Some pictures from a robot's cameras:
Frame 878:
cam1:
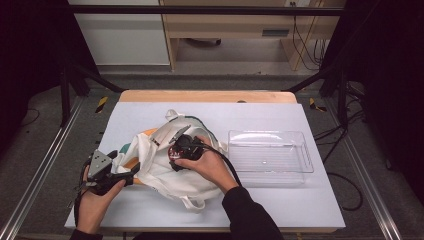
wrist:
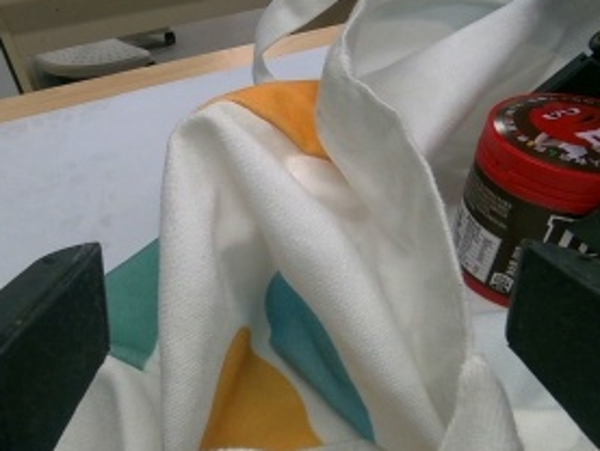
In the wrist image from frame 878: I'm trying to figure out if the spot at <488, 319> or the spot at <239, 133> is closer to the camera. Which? spot at <239, 133>
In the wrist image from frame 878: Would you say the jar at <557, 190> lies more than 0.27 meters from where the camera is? No.
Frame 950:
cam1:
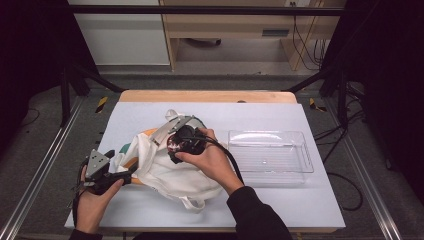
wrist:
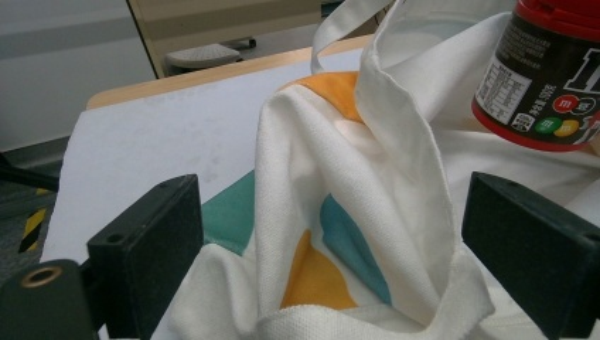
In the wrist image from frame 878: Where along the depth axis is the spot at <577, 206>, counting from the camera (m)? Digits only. 0.174
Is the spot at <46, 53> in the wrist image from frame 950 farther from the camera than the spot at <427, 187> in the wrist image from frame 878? Yes.
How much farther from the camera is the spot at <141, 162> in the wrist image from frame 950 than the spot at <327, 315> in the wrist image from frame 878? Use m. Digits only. 0.137
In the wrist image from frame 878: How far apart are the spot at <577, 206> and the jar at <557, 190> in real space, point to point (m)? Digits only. 0.010
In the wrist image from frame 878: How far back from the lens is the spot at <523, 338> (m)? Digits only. 0.093
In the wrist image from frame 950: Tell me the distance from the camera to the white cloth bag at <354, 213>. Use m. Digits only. 0.144
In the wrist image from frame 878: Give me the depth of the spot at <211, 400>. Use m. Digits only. 0.128
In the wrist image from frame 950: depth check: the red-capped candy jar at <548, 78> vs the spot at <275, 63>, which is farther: spot at <275, 63>
